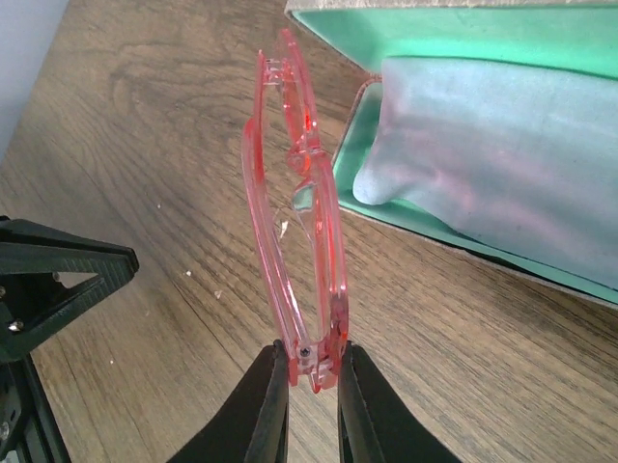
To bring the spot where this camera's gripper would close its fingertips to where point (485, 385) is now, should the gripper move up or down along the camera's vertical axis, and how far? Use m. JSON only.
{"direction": "down", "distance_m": 0.027}

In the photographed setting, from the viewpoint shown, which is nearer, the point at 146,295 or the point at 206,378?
the point at 206,378

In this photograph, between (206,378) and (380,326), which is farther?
(206,378)

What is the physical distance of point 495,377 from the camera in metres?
0.15

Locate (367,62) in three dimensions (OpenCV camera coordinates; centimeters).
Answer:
(2.8, -7.9, 17.4)

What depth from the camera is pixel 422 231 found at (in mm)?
159

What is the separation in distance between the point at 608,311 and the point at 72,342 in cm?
38.3

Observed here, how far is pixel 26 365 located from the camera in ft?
1.24

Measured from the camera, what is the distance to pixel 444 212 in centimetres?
16.4

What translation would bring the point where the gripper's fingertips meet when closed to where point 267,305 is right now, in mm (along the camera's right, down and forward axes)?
(-24, 8, 122)

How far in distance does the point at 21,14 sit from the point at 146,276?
46.1cm

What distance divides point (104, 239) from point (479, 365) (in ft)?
1.03

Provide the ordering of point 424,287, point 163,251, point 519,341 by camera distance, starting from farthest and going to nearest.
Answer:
point 163,251
point 424,287
point 519,341

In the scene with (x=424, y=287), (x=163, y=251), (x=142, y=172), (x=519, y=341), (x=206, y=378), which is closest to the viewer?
(x=519, y=341)

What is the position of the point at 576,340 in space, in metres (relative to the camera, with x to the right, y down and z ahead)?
(0.098, 0.040, 0.136)

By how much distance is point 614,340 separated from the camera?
13.0 centimetres

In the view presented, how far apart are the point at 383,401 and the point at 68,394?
35.8 cm

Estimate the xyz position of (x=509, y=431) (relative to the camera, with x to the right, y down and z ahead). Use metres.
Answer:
(0.077, 0.077, 0.143)

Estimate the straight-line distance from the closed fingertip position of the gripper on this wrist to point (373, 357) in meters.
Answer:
0.09

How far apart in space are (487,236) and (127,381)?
0.27 meters

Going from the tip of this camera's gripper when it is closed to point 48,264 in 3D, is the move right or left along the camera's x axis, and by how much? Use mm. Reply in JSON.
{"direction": "left", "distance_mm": 140}

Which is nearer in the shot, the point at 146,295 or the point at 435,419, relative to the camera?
the point at 435,419

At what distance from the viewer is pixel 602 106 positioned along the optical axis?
4.83 inches

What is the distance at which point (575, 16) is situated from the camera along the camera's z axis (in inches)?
4.18

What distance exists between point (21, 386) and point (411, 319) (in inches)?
15.31

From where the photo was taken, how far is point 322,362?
10.0cm

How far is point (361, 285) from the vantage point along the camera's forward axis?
0.616 ft
